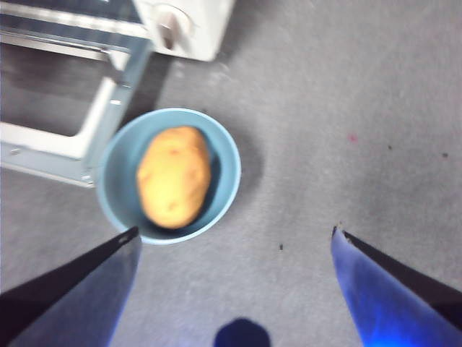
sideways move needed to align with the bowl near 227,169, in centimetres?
0.8 left
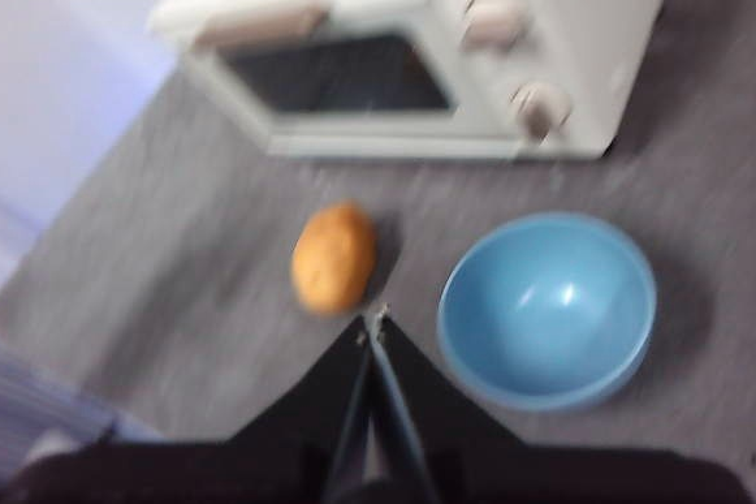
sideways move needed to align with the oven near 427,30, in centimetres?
3.6 right
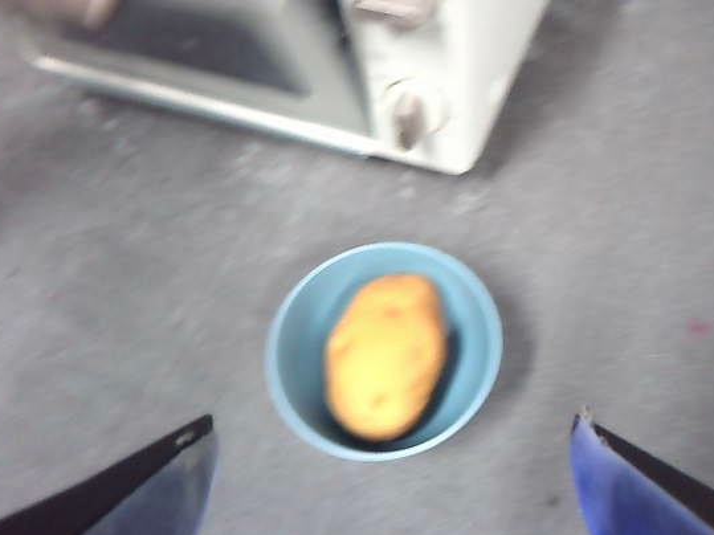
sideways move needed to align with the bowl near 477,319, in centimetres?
4.6 right
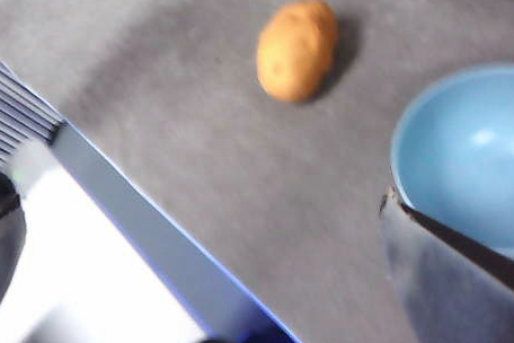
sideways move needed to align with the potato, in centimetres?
7.8 right
